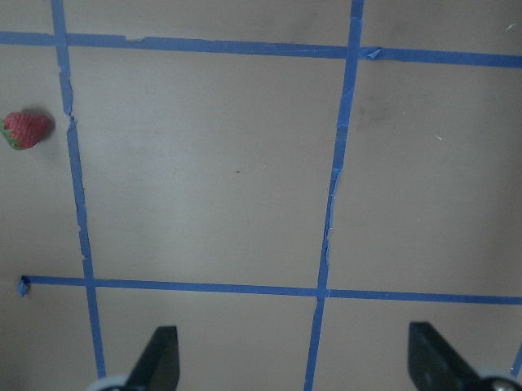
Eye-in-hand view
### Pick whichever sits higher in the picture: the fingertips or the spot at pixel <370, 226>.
The spot at pixel <370, 226>

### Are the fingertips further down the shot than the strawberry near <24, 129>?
Yes

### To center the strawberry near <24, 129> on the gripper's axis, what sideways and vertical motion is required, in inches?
Left 8.5 inches and up 3.8 inches

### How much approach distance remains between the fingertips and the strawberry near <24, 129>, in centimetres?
Around 16.9 centimetres

